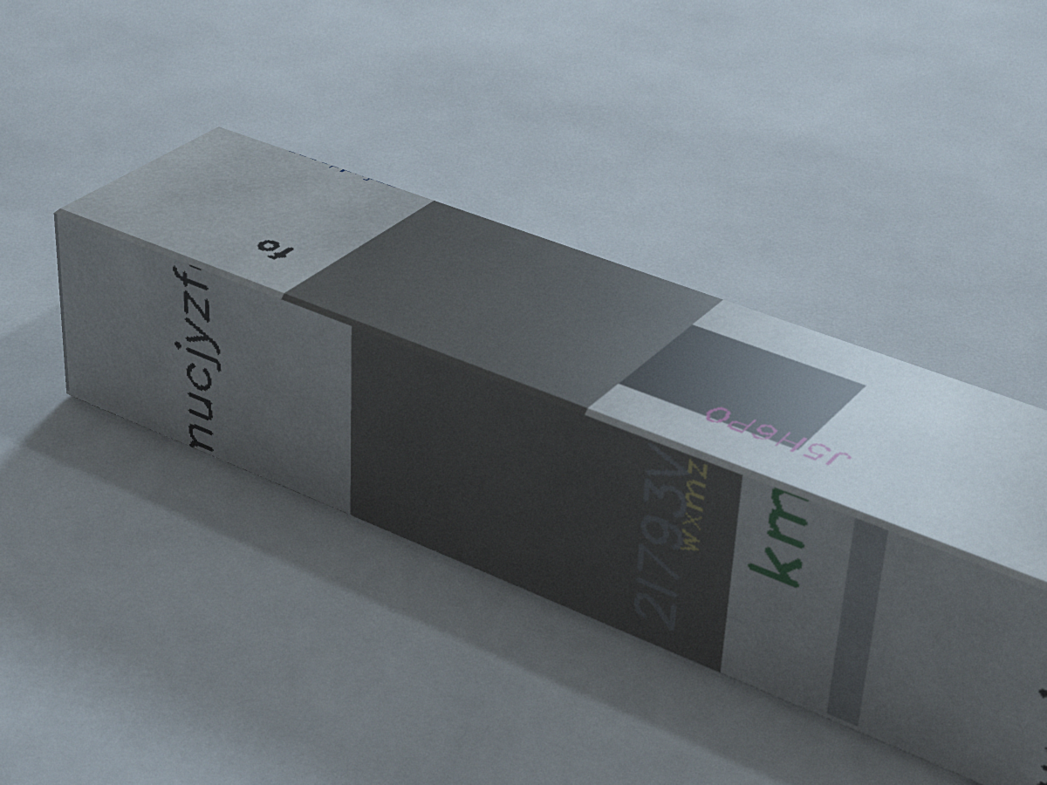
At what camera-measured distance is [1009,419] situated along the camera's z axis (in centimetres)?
34.7

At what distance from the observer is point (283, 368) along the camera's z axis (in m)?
0.376

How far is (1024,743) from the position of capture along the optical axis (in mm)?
324

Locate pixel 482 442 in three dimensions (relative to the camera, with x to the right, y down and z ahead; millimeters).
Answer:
(-6, 8, 358)

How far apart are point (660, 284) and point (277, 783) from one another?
0.350ft

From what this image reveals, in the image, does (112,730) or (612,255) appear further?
(612,255)

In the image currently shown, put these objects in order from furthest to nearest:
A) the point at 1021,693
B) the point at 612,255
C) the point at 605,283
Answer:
the point at 612,255 > the point at 605,283 > the point at 1021,693

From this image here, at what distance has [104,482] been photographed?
38.9cm

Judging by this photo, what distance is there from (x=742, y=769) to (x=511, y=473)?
5.9 centimetres

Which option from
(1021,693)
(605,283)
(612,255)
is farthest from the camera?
(612,255)

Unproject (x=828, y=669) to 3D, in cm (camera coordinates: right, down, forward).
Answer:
(4.5, 4.1, 33.8)

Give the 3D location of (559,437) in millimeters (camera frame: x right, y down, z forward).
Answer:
(6, 7, 349)

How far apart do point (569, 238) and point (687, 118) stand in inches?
2.67

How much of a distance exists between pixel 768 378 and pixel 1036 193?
16.9cm

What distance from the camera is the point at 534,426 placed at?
351 mm

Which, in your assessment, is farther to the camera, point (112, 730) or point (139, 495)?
point (139, 495)

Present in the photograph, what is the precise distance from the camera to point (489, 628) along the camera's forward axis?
35.9 cm

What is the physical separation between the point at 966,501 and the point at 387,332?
0.094 metres

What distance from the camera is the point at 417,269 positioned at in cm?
37.9

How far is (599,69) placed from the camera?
547 mm

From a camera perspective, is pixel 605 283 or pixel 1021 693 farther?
pixel 605 283

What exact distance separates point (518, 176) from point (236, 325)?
0.131m

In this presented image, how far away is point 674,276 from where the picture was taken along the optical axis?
0.460m
